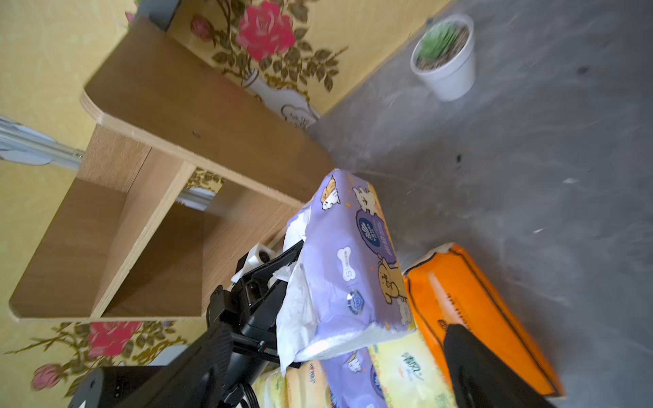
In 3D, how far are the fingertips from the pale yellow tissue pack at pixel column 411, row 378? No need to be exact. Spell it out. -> two hundred fifty-one millimetres
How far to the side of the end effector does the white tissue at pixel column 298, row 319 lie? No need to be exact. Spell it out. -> left twenty-seven millimetres
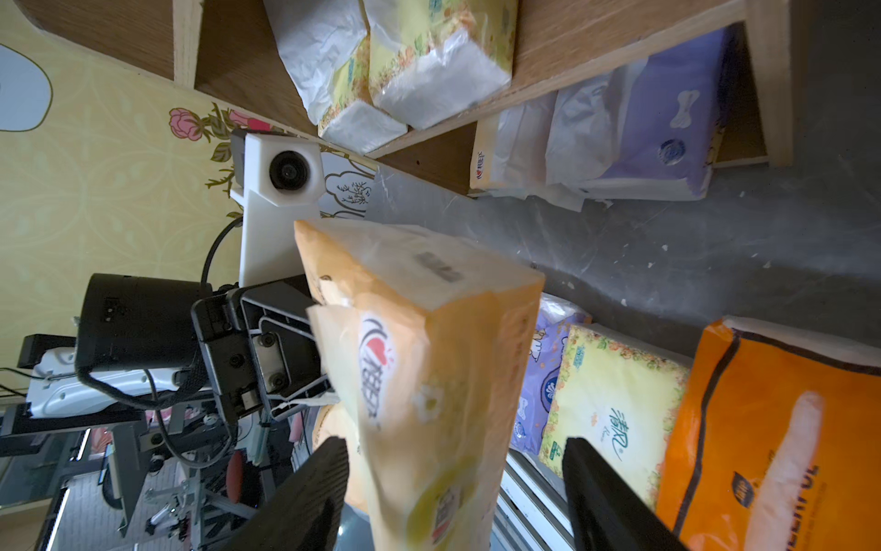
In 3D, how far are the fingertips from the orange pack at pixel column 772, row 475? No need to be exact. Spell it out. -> one hundred seventy-four millimetres
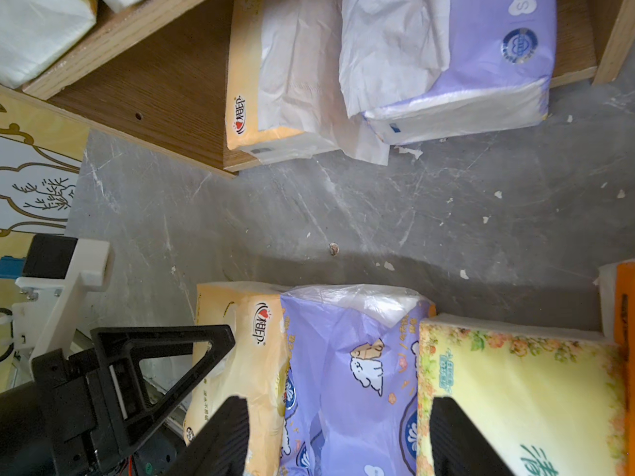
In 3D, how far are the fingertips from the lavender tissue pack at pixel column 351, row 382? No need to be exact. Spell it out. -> one hundred ten millimetres
